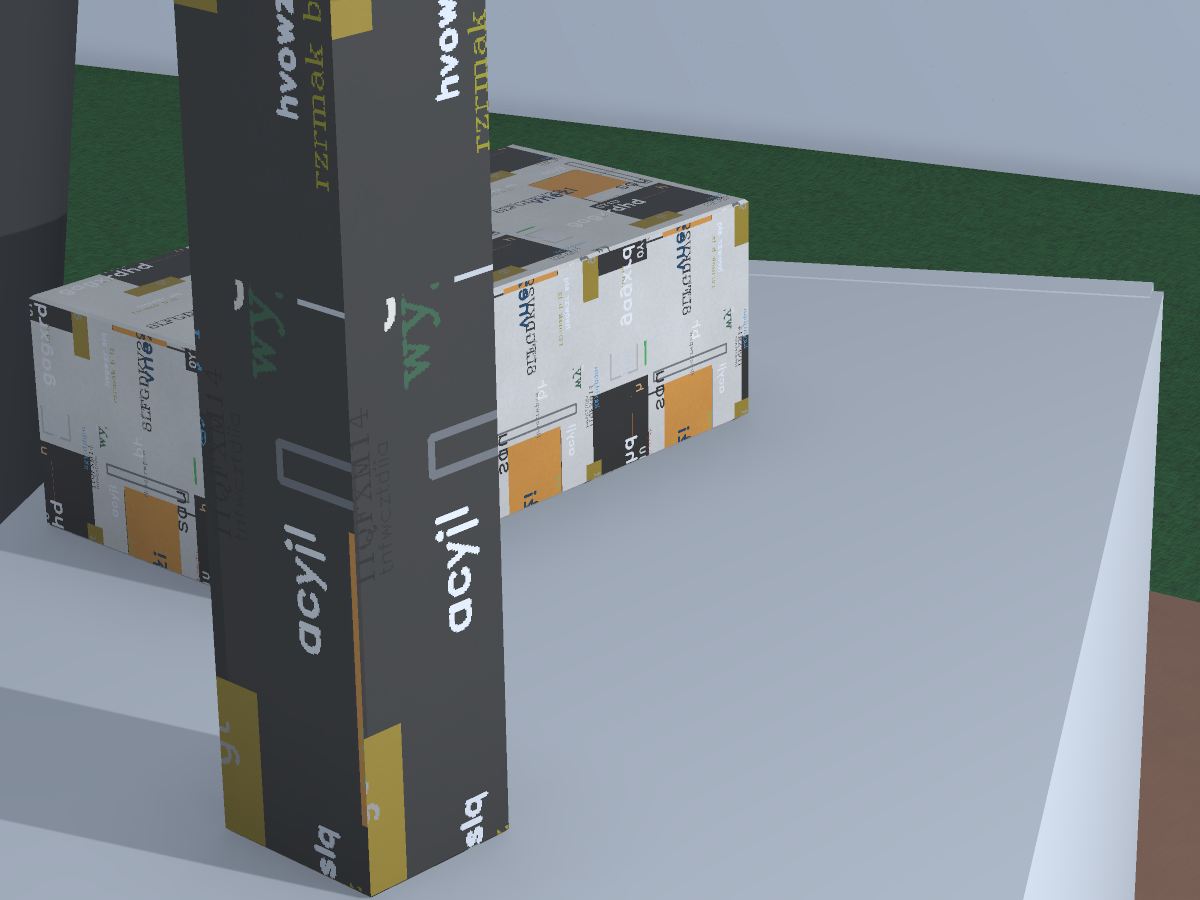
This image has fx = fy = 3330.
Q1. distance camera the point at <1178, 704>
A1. Estimated at 154.8 cm.

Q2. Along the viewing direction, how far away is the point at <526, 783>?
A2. It's roughly 70.7 cm from the lens.

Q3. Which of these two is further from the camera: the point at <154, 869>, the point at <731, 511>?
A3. The point at <731, 511> is deeper.

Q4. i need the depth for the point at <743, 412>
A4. Maybe 91.0 cm.

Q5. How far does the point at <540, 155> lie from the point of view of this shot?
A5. Close to 93.2 cm.

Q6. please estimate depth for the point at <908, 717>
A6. Estimated at 73.4 cm.

